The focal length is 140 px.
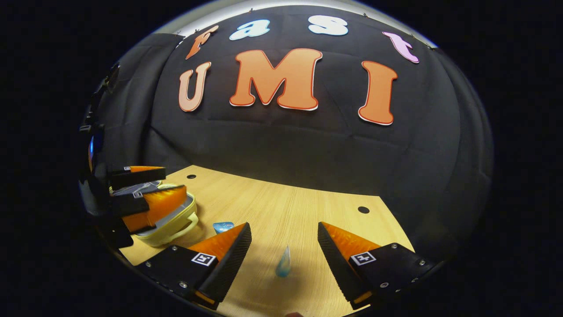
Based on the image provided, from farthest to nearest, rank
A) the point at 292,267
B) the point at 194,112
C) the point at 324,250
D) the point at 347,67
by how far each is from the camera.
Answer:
the point at 194,112
the point at 347,67
the point at 292,267
the point at 324,250

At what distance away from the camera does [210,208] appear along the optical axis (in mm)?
439

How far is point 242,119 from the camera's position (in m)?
0.557

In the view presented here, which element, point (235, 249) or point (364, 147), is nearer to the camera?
point (235, 249)

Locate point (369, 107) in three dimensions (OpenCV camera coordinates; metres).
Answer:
(0.318, -0.229, 0.416)

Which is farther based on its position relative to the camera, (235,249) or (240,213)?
(240,213)

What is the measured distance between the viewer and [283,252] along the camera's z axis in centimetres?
30.1

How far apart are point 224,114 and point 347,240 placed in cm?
65.3

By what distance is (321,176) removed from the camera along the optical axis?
59.4 cm

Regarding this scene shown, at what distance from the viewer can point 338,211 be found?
1.572 feet

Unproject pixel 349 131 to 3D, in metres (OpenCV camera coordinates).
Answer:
(0.243, -0.129, 0.477)

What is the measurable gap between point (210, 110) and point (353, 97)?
62.1cm

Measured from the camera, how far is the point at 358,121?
0.450 meters

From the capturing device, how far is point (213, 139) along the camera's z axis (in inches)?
24.93

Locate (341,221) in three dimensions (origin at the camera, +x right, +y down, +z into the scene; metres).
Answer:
(0.201, 0.234, 0.422)

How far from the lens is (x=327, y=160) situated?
0.552 m

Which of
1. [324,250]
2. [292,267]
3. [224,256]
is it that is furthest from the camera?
[292,267]

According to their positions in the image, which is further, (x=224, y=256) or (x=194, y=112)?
(x=194, y=112)

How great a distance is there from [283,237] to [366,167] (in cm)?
44.4

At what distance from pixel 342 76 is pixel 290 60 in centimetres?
20.9

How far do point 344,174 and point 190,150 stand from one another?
83.0 cm

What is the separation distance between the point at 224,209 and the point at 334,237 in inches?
17.41

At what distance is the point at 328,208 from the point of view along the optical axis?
0.502 meters
